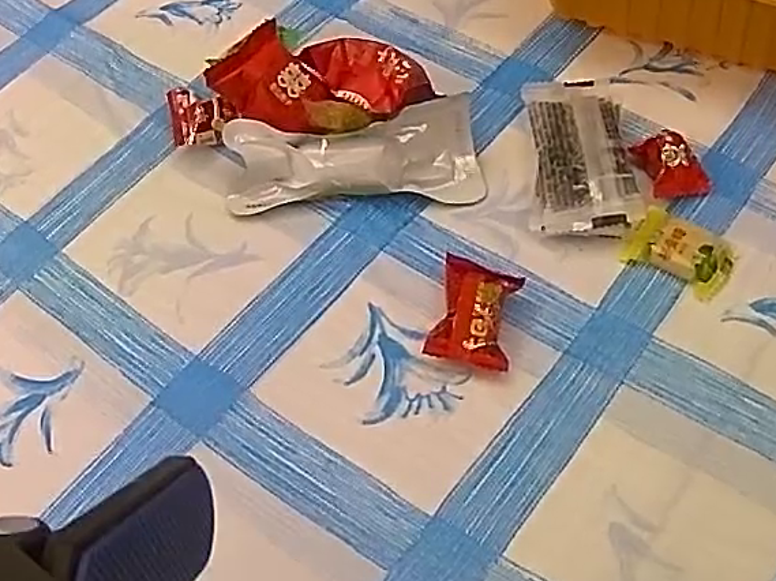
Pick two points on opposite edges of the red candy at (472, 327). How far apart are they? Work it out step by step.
True size ~ 3.9 cm
Edges: (464, 362), (486, 268)
Size in the image = sqrt((486 - 464)**2 + (362 - 268)**2) = 97 px
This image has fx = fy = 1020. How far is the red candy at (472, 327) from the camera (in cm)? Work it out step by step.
Depth = focal length * true size / size in the image = 1020 * 3.9 / 97 = 41.0 cm
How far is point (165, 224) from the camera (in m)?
0.440
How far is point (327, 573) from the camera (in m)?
0.340
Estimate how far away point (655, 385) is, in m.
0.397
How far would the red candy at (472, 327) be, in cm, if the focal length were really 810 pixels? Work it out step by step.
Depth = focal length * true size / size in the image = 810 * 3.9 / 97 = 32.6 cm
